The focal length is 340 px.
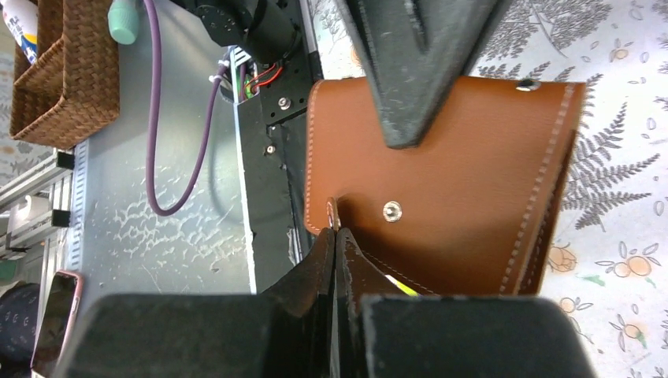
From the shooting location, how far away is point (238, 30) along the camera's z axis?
1.081 ft

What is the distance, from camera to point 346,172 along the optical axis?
0.15 metres

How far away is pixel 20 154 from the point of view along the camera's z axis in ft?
5.23

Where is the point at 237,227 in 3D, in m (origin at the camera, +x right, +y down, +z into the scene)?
(-0.115, 0.040, 0.392)

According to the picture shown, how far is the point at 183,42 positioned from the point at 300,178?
0.33m

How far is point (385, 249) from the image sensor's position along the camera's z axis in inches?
5.70

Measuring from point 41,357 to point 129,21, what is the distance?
0.55 metres

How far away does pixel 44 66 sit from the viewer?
21.83 inches

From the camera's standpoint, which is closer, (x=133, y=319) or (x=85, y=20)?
(x=133, y=319)

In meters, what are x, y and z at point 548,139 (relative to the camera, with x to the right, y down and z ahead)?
(0.066, -0.017, 0.106)

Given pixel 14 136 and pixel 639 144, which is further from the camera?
pixel 14 136

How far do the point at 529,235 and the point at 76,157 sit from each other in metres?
0.73

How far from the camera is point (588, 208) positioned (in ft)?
0.80

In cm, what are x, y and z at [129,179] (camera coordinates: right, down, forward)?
(-31.6, -2.1, 51.4)

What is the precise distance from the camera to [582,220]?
9.64 inches

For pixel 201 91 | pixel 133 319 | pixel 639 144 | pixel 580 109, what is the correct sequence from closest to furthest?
pixel 133 319 < pixel 580 109 < pixel 639 144 < pixel 201 91

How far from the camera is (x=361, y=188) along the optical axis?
0.15 m

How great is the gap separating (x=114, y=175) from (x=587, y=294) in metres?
0.61

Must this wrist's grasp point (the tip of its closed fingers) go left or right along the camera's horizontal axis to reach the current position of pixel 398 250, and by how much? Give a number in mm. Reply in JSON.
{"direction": "right", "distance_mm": 26}

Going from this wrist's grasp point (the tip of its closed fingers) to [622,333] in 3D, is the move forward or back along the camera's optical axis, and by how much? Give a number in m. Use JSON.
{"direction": "forward", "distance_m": 0.073}

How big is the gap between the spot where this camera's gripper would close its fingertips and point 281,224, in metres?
0.22

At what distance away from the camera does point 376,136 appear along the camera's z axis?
141 millimetres

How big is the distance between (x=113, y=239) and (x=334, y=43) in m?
0.42

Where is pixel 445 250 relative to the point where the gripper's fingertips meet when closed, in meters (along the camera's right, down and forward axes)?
(0.042, 0.004, -0.019)

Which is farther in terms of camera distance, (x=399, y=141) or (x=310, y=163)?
(x=310, y=163)

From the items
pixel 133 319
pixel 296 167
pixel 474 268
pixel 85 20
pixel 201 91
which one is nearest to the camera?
pixel 133 319

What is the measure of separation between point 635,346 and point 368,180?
22.1 centimetres
